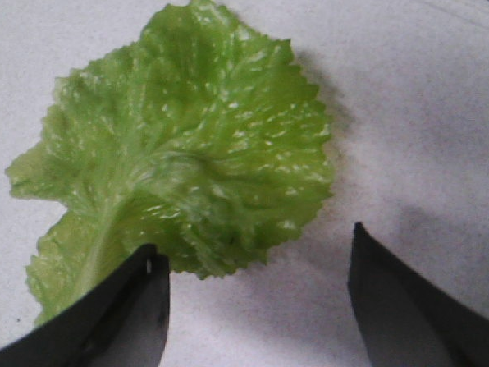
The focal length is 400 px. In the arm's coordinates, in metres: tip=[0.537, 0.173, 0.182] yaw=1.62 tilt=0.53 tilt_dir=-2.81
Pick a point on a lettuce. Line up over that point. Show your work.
Lettuce: pixel (181, 143)
Where the gripper would land: (277, 257)
Error right in the picture ≈ -0.030 m
Error up in the picture ≈ 0.043 m
Picture right, in the arm's axes = (cos(yaw), sin(yaw)) = (cos(1.62), sin(1.62)) = (-0.049, 0.999)
Picture up, in the arm's axes = (-sin(yaw), cos(yaw)) = (-0.999, -0.049)
Move = error right × picture right + error up × picture up = -0.030 × (-0.049, 0.999) + 0.043 × (-0.999, -0.049) = (-0.041, -0.032) m
New position = tip + move = (0.537, 0.173) + (-0.041, -0.032) = (0.496, 0.141) m
Length of the move = √((-0.041)² + (-0.032)²) = 0.052 m
Lined up to begin with (within 0.02 m)? 0.052 ≥ 0.02, so no
